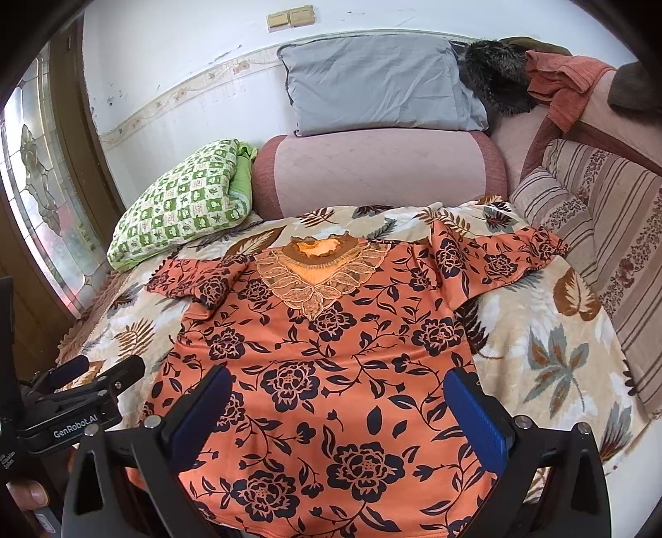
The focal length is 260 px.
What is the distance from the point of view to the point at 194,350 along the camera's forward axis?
373 millimetres

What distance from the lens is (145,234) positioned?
0.57 meters

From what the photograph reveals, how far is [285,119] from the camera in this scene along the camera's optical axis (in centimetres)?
79.2

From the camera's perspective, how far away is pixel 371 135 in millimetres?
655

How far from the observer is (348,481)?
210 millimetres

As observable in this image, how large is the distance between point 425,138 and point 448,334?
0.61 m

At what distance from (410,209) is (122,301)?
2.760 ft

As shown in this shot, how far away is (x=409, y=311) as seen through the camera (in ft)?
1.27

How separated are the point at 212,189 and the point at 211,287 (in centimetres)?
32.6

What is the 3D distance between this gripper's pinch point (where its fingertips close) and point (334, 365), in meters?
0.19

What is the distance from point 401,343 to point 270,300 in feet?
0.79

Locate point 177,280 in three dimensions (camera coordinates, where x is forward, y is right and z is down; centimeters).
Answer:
(54.0, -38.5, -2.4)

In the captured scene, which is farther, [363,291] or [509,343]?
[363,291]

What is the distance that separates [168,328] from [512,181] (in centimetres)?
102.8

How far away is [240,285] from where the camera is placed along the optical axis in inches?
19.39

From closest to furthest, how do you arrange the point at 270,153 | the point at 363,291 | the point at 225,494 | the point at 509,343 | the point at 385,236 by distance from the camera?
the point at 225,494, the point at 509,343, the point at 363,291, the point at 385,236, the point at 270,153

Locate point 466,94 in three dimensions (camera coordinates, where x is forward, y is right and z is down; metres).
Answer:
(0.586, 0.455, -0.670)

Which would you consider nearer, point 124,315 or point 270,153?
point 124,315

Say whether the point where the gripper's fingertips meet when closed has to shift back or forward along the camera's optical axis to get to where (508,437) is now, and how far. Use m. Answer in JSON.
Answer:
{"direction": "back", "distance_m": 0.073}

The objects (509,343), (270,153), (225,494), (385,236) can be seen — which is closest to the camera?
(225,494)

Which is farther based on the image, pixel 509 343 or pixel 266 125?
pixel 266 125

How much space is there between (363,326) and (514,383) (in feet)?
0.77

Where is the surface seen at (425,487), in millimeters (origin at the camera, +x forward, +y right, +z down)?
(192, 95, 205)

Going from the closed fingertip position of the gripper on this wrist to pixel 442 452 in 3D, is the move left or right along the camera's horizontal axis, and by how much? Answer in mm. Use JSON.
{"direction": "right", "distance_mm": 116}

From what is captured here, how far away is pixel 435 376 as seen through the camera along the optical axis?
28.5cm

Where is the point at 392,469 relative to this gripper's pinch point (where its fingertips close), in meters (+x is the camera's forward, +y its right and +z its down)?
(0.086, 0.061, 0.153)

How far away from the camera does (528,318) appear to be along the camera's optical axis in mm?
283
